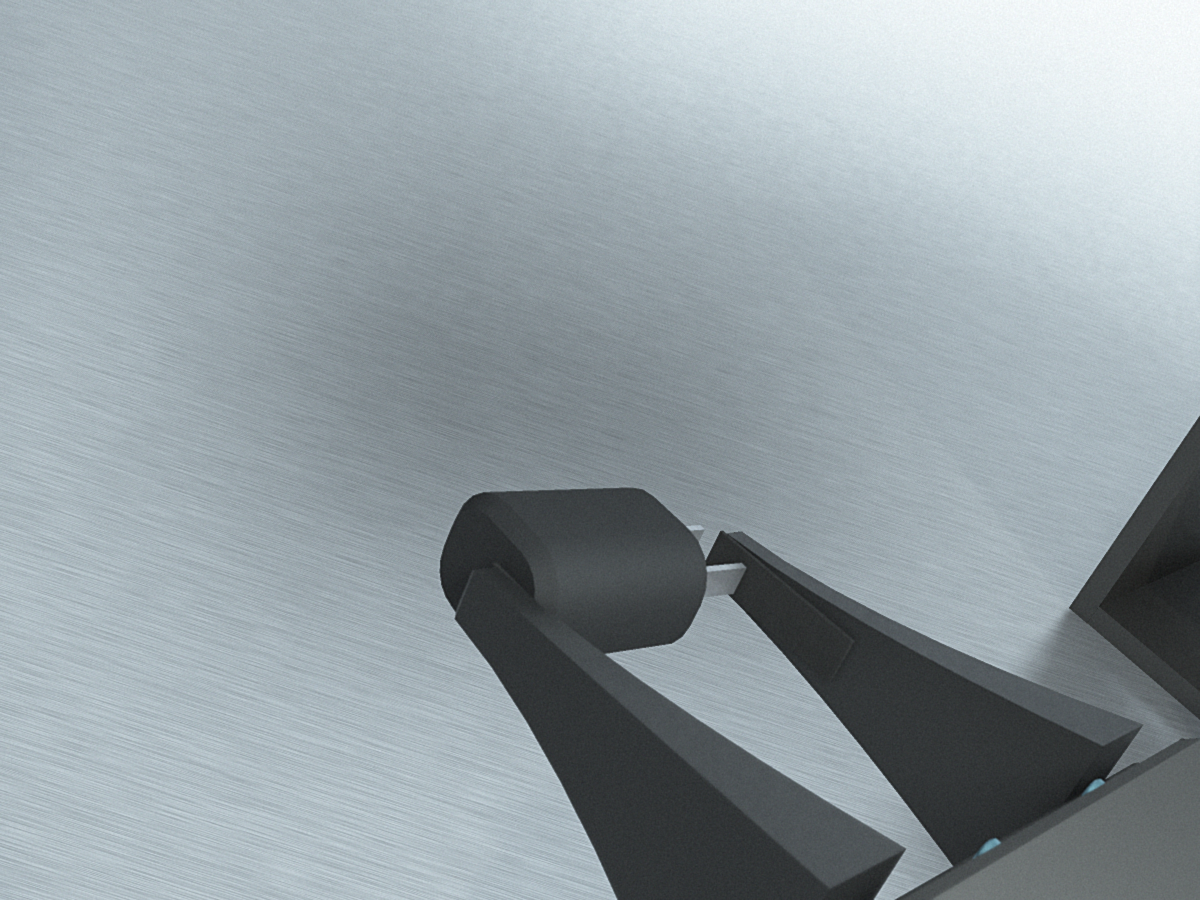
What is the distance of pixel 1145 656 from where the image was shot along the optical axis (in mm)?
902

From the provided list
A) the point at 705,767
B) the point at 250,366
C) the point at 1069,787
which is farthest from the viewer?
the point at 250,366

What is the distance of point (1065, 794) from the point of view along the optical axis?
0.209 meters

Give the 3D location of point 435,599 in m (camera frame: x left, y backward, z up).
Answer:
(0.096, -0.755, -0.087)

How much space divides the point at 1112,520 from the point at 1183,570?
7.9 cm

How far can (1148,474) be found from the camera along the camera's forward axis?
1147mm

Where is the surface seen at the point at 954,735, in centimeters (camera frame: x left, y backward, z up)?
(-6.1, -22.2, -4.9)

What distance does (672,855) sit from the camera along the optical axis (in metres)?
0.171

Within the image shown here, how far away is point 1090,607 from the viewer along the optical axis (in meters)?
0.928

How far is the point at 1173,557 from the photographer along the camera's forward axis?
0.963 m

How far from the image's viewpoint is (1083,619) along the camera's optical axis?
933 millimetres

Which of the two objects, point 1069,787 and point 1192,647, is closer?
point 1069,787

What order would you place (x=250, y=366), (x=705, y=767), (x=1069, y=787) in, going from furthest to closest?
1. (x=250, y=366)
2. (x=1069, y=787)
3. (x=705, y=767)

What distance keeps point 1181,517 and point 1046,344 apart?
0.435m

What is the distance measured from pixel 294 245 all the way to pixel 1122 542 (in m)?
0.661

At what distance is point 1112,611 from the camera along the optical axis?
923 millimetres

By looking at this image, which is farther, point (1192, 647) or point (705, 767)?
point (1192, 647)

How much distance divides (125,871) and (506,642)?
43.7 centimetres

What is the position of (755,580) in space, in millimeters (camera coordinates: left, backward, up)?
(-30, -249, -25)

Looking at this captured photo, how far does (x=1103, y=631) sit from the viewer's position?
0.923m

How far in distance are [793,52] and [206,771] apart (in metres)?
1.547

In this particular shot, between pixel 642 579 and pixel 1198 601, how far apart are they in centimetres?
87.4
